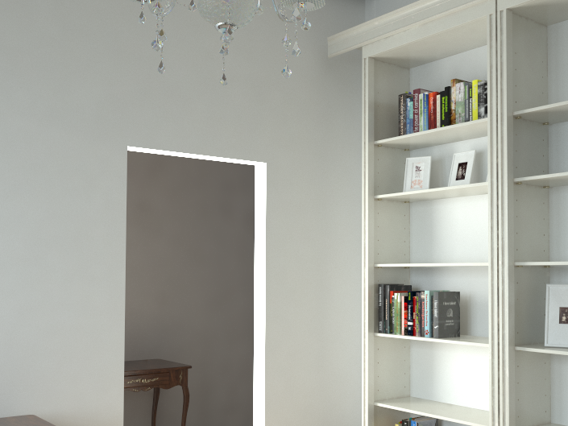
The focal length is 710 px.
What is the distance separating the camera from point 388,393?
4.27m

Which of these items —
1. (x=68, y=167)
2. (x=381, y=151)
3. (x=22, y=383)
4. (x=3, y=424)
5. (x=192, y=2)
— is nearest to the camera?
(x=192, y=2)

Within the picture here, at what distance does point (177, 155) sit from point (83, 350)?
121 centimetres

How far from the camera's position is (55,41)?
142 inches

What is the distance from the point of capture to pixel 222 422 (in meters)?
5.89

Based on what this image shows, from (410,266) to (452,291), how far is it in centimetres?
36

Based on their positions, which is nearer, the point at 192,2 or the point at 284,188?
the point at 192,2

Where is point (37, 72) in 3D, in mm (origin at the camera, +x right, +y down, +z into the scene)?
(-1212, -691, 3544)

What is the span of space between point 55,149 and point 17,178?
24 centimetres

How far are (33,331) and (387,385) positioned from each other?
6.82 ft

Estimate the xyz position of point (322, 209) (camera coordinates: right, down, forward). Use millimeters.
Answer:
(247, -19, 4579)

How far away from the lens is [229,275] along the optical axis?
19.8ft

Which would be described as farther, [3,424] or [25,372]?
[25,372]

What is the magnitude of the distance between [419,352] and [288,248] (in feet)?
3.37

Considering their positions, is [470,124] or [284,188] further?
[284,188]

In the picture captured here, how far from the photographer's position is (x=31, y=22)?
11.6ft

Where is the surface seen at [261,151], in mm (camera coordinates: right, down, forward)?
(-136, -367, 4322)

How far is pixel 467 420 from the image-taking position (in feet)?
12.0

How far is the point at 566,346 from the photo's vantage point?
3347 millimetres

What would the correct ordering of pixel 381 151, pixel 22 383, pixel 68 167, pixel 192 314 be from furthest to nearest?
pixel 192 314, pixel 381 151, pixel 68 167, pixel 22 383

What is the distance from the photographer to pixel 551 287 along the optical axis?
3.48 meters

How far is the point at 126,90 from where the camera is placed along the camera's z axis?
3.82m

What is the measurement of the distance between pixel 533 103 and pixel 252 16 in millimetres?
2213
